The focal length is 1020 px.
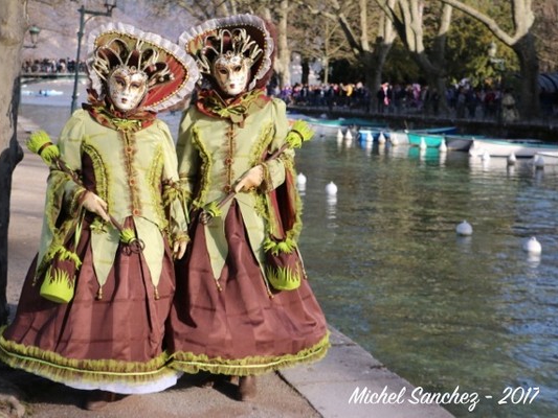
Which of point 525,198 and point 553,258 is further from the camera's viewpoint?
point 525,198

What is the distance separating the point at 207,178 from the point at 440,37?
36593mm

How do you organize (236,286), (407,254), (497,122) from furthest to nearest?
(497,122), (407,254), (236,286)

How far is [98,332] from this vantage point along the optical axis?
180 inches

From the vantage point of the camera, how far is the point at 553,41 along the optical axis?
54.7 metres

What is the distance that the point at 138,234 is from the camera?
4.80 m

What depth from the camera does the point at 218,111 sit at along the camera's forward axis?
5.23 metres

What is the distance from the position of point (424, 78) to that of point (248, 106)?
5187cm

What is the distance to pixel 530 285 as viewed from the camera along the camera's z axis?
1041 cm

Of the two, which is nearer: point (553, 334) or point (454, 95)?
point (553, 334)

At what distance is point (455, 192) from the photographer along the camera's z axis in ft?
62.2

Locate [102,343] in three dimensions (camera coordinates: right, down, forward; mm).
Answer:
(-797, 606, 4568)

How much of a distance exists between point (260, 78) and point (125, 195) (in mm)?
1012

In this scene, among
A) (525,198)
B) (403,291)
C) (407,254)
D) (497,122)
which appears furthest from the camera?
(497,122)

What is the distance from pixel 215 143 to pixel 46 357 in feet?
4.56

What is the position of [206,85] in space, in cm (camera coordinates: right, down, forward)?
(-39, -67, 550)

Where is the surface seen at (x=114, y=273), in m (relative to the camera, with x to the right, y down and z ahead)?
(-0.76, 0.30, 4.70)

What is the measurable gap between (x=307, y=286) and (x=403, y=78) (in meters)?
53.1

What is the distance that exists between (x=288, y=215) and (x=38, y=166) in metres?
12.7

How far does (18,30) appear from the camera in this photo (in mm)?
5076

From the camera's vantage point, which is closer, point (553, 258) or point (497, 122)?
point (553, 258)

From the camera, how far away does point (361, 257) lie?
38.3 ft

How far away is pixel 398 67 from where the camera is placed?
5646cm
